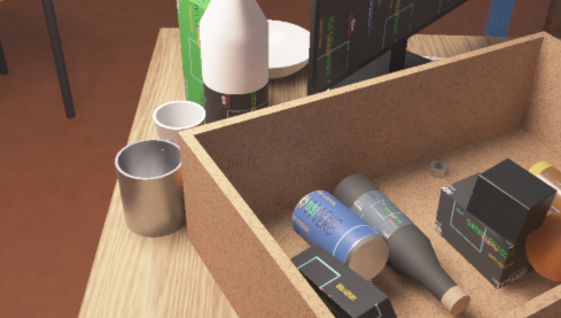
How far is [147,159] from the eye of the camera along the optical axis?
3.022 ft

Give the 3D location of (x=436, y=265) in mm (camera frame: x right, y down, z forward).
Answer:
(186, 127, 795)

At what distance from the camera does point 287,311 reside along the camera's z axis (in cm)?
64.2

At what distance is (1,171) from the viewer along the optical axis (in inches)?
77.85

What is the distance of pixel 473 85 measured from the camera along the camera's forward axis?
995 millimetres

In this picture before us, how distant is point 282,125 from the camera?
851 millimetres

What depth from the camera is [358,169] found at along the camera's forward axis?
97.0cm

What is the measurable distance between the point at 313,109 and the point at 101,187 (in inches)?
47.32

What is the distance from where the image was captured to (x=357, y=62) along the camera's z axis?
41.91 inches

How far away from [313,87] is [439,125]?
0.653 feet

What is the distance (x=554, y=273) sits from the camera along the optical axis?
0.742 metres

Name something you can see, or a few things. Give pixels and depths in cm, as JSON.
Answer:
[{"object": "box", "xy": [511, 200], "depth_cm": 70.6}, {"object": "can", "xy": [341, 233], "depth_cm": 77.7}, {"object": "bottle", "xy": [234, 48], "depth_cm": 85.0}]

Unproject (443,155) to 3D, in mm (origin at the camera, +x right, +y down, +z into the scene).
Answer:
(255, -6, 1047)
